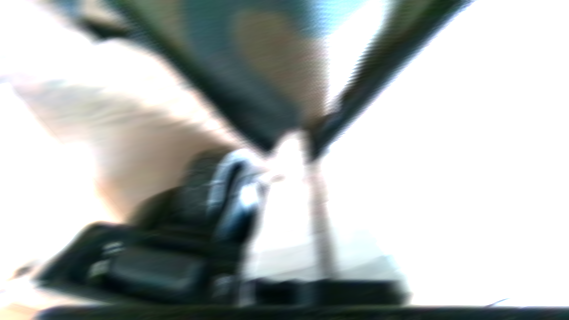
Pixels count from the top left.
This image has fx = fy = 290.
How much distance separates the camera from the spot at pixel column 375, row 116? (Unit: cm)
33.1

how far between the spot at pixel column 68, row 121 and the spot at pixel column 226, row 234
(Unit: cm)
38.6

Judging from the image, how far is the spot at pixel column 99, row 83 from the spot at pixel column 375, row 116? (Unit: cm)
37.7

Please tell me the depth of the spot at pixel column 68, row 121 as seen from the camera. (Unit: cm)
48.2

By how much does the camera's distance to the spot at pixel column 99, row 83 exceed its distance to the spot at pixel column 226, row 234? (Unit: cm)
9.4

